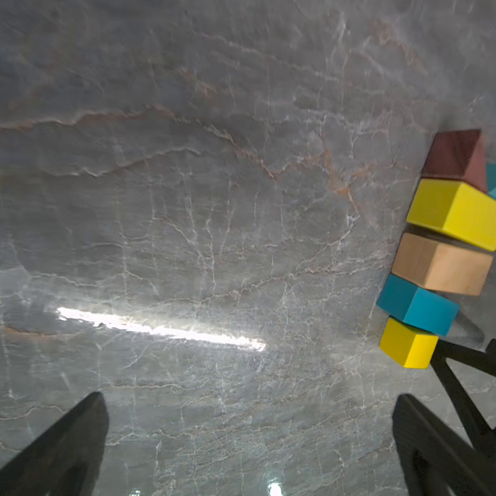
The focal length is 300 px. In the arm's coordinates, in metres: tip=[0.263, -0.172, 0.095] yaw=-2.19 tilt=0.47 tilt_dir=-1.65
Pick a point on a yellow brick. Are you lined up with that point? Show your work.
Yellow brick: pixel (450, 208)
Going straight down, the gripper lands at: (189, 306)
Offset right in the picture ≈ 0.156 m
Offset up in the picture ≈ 0.048 m
Picture right, in the arm's axes = (cos(yaw), sin(yaw)) = (cos(-2.19), sin(-2.19)) = (-0.580, -0.814)
Picture up, in the arm's axes = (-sin(yaw), cos(yaw)) = (0.814, -0.580)
Move = offset right * picture right + offset up * picture up = 0.156 * (-0.580, -0.814) + 0.048 * (0.814, -0.580) = (-0.051, -0.155) m
Goal = tip + move = (0.263, -0.172) + (-0.051, -0.155) = (0.212, -0.327) m
Length of the move = sqrt((-0.051)^2 + (-0.155)^2) = 0.163 m
Lined up (within 0.02 m)? 0.163 >= 0.02, so no
